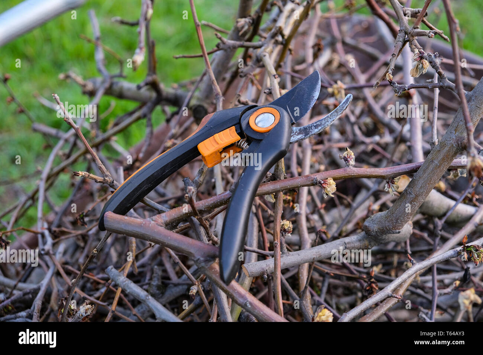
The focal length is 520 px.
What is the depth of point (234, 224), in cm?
33.1
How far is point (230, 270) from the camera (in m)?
0.317
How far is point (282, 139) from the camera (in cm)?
37.6
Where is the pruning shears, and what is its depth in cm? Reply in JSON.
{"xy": [230, 142], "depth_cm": 39.2}
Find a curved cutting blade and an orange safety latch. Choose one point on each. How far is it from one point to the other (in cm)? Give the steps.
Curved cutting blade: pixel (320, 123), depth ≈ 38.8 cm
Orange safety latch: pixel (217, 146), depth ≈ 38.9 cm
Difference in the image plane ≈ 7.8 cm
Depth difference = 38.9 - 38.8 = 0.1 cm
Distance = √(difference in the image plane² + depth difference²) = √(7.8² + 0.1²) = 7.8 cm
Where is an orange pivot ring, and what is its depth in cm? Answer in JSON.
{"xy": [264, 119], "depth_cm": 39.5}
